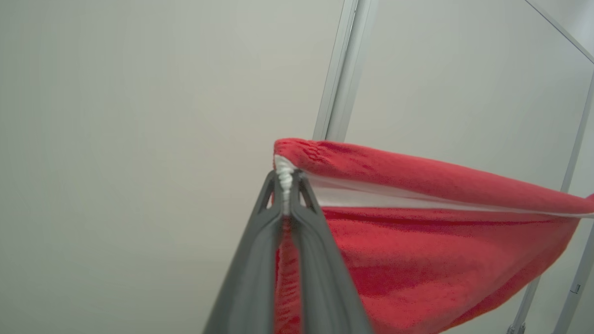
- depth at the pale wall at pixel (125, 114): 328 mm.
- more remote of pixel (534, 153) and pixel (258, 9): Pixel (534, 153).
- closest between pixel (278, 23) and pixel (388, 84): Pixel (278, 23).
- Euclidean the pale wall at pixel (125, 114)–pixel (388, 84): 461 mm.
